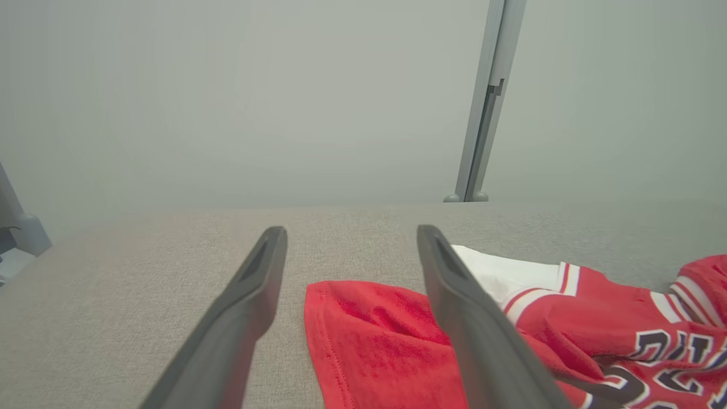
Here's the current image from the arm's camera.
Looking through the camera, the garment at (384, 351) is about 21.1 cm away.
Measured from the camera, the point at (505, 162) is 78.5 cm away.
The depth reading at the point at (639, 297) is 28.8 cm.
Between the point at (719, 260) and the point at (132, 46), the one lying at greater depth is the point at (132, 46).
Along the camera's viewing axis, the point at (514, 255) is 35.4 cm out.
